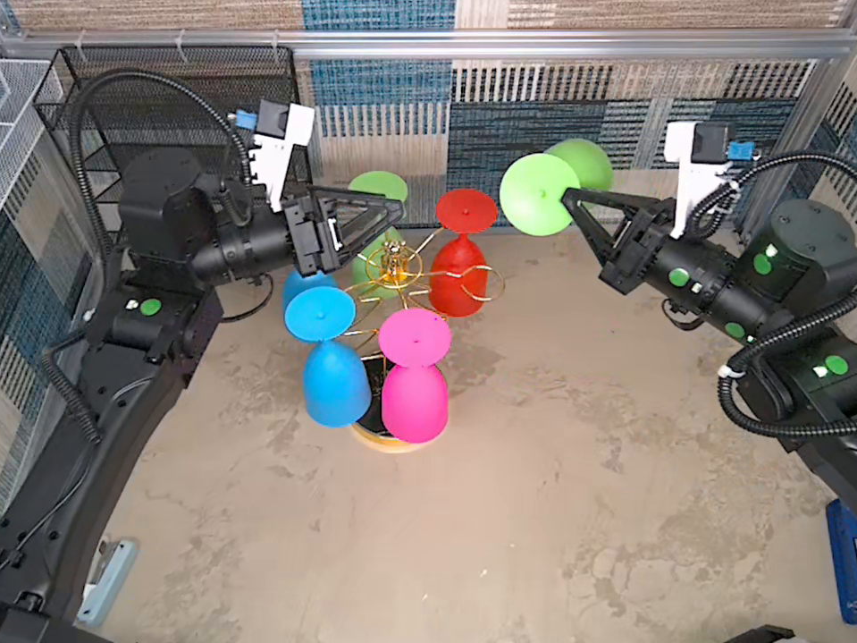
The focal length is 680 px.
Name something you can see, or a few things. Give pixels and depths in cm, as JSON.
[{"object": "pink wine glass", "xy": [414, 404], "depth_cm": 77.3}]
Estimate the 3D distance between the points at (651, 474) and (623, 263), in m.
0.507
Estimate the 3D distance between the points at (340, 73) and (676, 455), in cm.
74.4
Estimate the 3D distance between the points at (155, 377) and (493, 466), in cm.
57.8
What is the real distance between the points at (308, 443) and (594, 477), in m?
0.402
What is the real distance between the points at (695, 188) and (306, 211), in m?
0.318
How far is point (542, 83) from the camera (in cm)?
104.7
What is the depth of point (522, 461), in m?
0.954
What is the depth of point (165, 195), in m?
0.492
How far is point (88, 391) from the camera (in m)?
0.479
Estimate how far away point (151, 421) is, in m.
0.503
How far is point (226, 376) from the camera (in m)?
1.041
